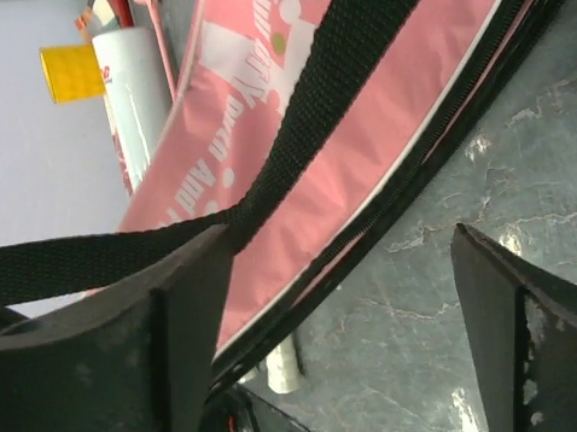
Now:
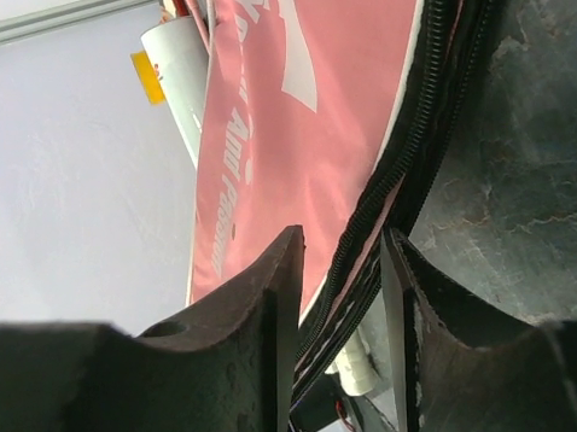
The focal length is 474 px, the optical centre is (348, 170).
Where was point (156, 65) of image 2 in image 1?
[106, 68]
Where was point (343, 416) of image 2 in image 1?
[236, 431]
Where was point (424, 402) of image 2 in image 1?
on the gripper
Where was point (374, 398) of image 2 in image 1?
[287, 403]
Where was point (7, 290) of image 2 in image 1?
out of view
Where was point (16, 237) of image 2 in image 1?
out of view
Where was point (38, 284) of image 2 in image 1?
out of view
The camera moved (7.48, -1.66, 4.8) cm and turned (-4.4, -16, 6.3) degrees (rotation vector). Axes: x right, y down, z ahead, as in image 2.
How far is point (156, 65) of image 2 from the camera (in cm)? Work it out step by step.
Same point in image 1: (106, 68)
Lens distortion: small
With the camera's turn undone = (106, 68) rotated by (4.4, 16, -6.3) degrees = (242, 59)
Shift in x = 242 - 156 = 86 px
Pixels from centre = 242 - 348 = -106 px
Depth = (focal length * move right - pixels from centre * move ahead) / shift = (474 * 7.48 - (-106) * 4.8) / 86 = (3545.52 - (-508.8)) / 86 = 4054.32 / 86 = 47.1 cm
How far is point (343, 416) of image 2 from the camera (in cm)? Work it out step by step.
Same point in image 1: (236, 431)
Lens distortion: small
With the camera's turn undone = (236, 431) rotated by (4.4, 16, -6.3) degrees = (397, 384)
Shift in x = 397 - 343 = 54 px
Pixels from centre = 397 - 348 = 49 px
Depth = (focal length * move right - pixels from centre * move ahead) / shift = (474 * 7.48 - 49 * 4.8) / 54 = (3545.52 - 235.2) / 54 = 3310.32 / 54 = 61.3 cm
